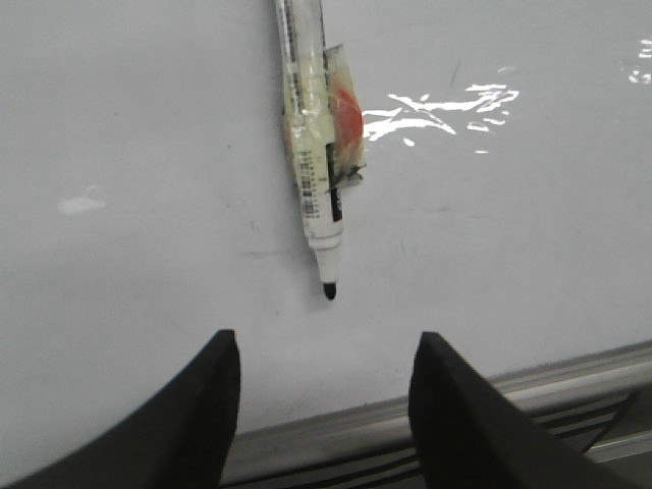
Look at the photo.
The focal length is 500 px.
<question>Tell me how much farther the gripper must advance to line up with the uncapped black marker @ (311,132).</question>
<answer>0.070 m</answer>
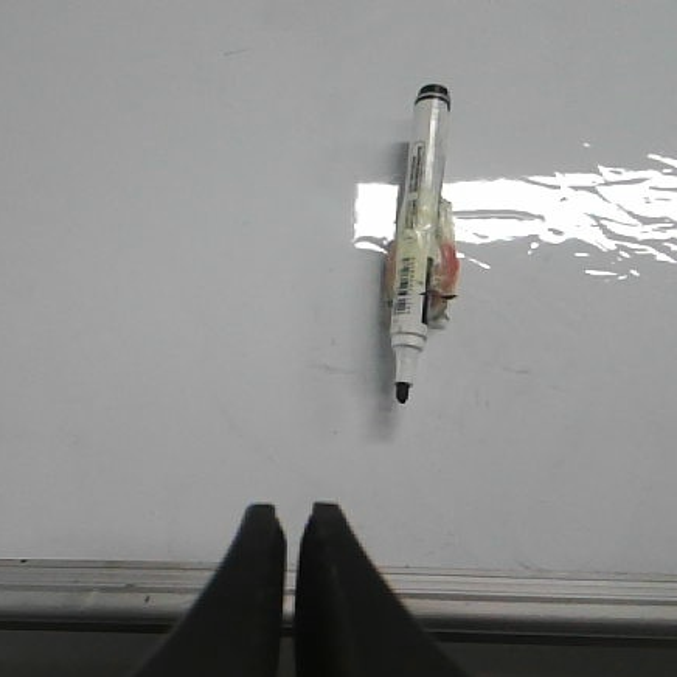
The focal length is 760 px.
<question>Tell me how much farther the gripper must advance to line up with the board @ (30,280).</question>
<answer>0.218 m</answer>
